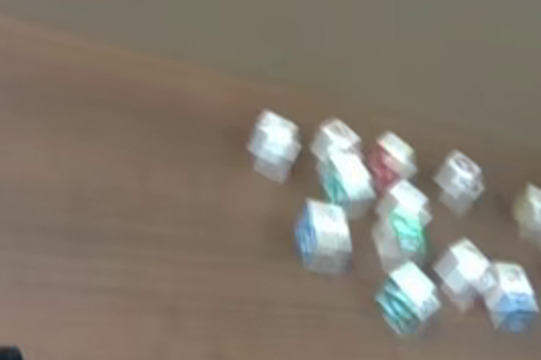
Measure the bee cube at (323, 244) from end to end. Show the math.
Real size ≈ 5.3 cm
Endpoints: (323, 204), (323, 271)
Size in the image = 271 - 204 = 67 px
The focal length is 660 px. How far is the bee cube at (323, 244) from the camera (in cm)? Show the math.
Distance = focal length × real size / size in the image = 660 × 5.3 / 67 = 52.2 cm
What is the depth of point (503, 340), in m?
0.541
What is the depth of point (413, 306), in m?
0.494
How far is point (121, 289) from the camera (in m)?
0.430
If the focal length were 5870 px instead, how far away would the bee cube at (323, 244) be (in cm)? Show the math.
Distance = focal length × real size / size in the image = 5870 × 5.3 / 67 = 464.3 cm
